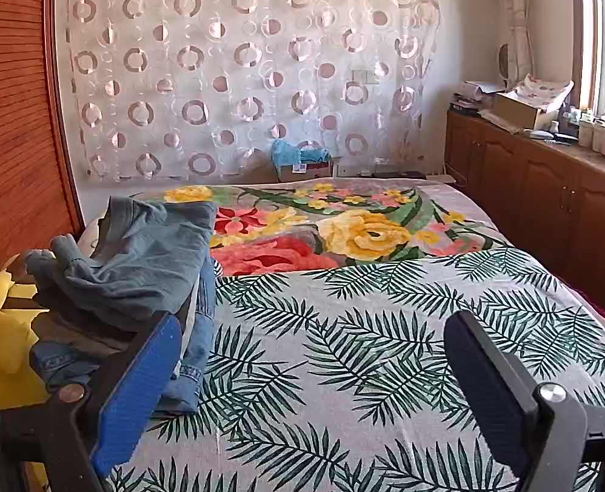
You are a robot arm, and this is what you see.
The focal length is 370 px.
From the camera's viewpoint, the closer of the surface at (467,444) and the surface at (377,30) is the surface at (467,444).
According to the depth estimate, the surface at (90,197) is 210.5 cm from the camera.
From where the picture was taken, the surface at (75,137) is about 191.1 cm away.
